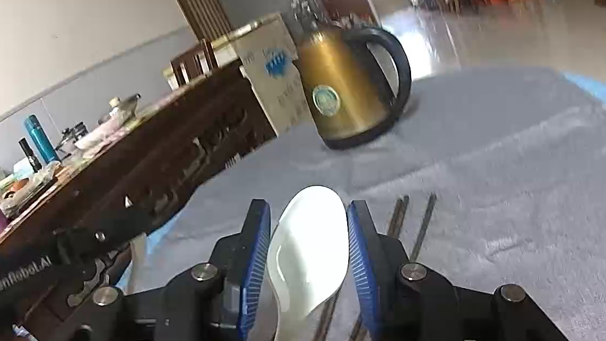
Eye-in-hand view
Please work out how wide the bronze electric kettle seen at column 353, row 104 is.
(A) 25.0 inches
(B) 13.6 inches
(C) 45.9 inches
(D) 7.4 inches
D
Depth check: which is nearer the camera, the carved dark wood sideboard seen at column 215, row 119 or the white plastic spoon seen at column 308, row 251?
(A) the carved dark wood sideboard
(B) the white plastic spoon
B
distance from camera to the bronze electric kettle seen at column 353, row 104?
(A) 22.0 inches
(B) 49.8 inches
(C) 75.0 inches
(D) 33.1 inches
A
